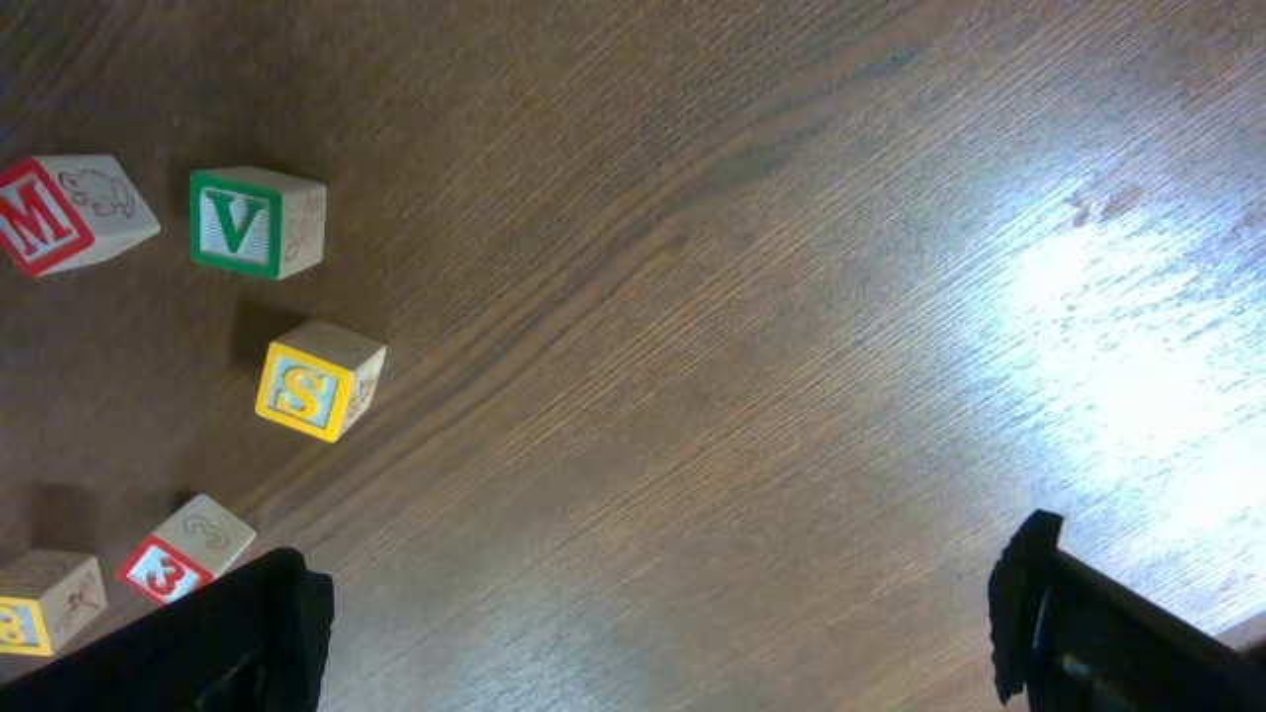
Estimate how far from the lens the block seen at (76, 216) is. roughly 207 mm
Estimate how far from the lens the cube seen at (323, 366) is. roughly 222 mm
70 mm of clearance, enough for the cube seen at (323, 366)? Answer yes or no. yes
